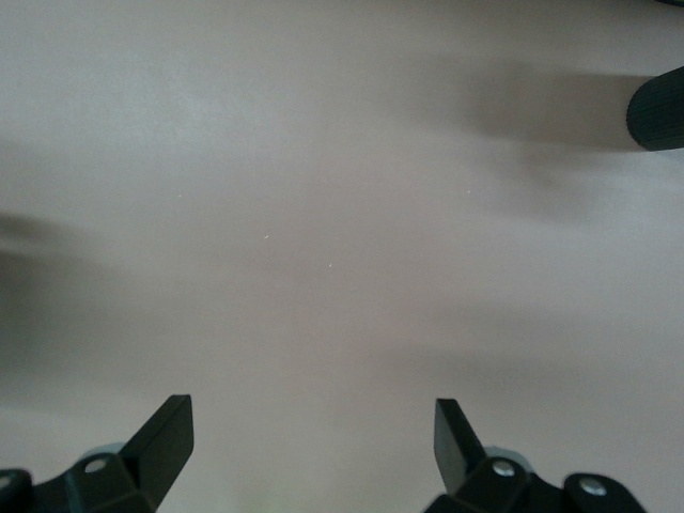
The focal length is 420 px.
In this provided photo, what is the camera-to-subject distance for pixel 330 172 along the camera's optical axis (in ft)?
1.840

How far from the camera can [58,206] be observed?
0.573m

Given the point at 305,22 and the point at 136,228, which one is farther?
the point at 136,228

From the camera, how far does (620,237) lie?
1.865ft

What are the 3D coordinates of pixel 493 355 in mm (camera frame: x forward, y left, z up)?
(597, -215, -141)

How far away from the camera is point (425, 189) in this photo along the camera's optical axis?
1.846ft

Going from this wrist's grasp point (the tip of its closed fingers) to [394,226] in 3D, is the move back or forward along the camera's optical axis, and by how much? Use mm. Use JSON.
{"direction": "forward", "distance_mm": 407}

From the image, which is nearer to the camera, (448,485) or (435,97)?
(448,485)

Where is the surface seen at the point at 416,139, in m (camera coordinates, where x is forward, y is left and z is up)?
(0.552, -0.096, 0.159)

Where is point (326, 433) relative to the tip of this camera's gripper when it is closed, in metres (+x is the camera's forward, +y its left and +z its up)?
(0.457, 0.017, -0.204)

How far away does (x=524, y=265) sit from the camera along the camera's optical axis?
0.576m

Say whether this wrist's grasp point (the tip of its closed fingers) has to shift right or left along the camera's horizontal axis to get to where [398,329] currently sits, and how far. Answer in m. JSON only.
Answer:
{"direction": "right", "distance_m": 0.087}

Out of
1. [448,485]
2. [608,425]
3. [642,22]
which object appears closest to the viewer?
[448,485]

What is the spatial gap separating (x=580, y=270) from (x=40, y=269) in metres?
0.769

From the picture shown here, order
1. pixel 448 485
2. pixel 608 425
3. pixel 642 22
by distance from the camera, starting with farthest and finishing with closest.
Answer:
pixel 608 425, pixel 642 22, pixel 448 485

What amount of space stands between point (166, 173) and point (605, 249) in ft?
2.022

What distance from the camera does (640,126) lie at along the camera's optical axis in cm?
51.1

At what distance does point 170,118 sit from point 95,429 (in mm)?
479

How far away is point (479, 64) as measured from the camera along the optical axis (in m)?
0.536

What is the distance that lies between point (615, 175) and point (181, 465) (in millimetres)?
620

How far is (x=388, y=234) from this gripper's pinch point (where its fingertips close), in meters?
0.426

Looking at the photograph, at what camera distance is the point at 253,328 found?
23.51 inches

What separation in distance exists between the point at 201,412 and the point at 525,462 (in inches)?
19.63

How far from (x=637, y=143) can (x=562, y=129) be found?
10.3 cm

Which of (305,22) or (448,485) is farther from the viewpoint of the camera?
(305,22)

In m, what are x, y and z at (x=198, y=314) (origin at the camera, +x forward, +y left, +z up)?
(0.595, 0.211, -0.082)

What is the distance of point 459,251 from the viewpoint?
575mm
